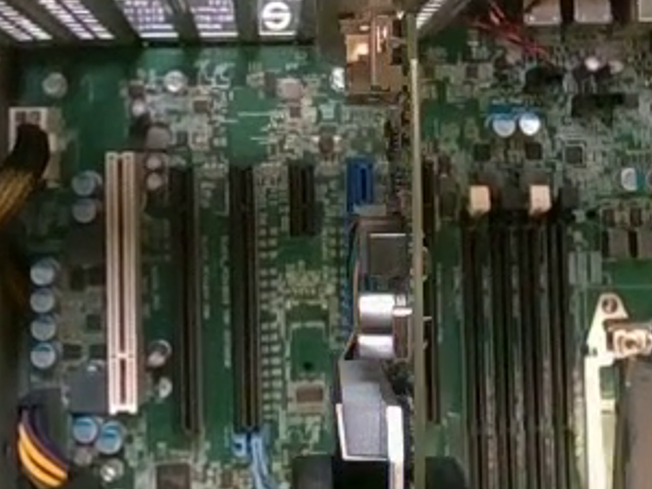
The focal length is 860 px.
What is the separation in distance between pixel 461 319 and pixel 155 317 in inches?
4.18

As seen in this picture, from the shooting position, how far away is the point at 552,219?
11.72 inches

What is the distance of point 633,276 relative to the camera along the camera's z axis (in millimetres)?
311

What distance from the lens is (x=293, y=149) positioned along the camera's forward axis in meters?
0.302

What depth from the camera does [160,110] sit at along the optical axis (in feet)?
0.978

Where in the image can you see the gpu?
(406,252)

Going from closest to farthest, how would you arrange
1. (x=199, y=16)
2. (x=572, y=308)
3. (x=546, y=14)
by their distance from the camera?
(x=199, y=16)
(x=546, y=14)
(x=572, y=308)

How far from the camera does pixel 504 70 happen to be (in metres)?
0.306

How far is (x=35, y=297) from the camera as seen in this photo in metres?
0.288

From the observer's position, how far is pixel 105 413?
11.62 inches

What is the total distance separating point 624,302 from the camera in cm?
31.1

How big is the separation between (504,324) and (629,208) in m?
0.062

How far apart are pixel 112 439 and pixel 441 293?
122 mm

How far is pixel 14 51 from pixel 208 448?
15.3 cm

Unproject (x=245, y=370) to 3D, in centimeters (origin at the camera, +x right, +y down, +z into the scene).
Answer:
(-2.7, 4.1, 29.2)

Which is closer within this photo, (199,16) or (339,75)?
(199,16)

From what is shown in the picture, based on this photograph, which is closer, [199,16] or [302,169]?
[199,16]

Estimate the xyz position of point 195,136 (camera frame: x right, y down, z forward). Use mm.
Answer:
(-46, -38, 299)
